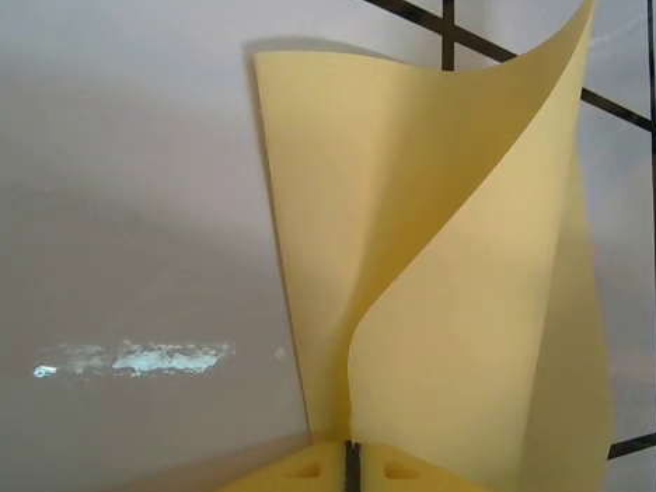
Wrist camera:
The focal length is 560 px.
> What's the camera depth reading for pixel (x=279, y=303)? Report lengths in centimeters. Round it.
9 centimeters
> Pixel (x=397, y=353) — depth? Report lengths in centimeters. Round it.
10 centimeters
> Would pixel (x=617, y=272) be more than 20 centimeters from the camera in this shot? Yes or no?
No
